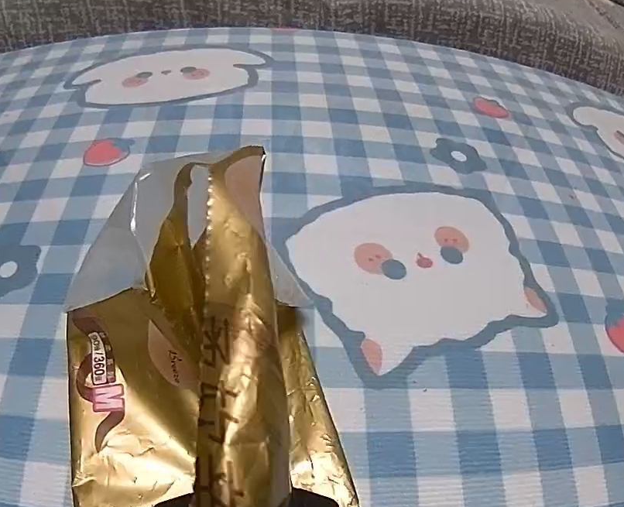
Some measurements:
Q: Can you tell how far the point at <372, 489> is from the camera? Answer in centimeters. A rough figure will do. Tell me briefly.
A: Roughly 12 cm from the viewpoint.
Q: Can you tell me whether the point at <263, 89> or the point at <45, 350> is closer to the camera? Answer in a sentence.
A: The point at <45, 350> is nearer the lens.
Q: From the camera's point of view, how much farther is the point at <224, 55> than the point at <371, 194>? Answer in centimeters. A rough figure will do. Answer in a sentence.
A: That's about 8 cm.
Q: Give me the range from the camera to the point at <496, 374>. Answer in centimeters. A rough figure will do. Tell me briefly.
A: 15 cm, roughly.
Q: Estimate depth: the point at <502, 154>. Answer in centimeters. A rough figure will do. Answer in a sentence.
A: It's 25 cm away.
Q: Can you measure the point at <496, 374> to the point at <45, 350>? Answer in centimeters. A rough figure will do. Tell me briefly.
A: Close to 16 cm.
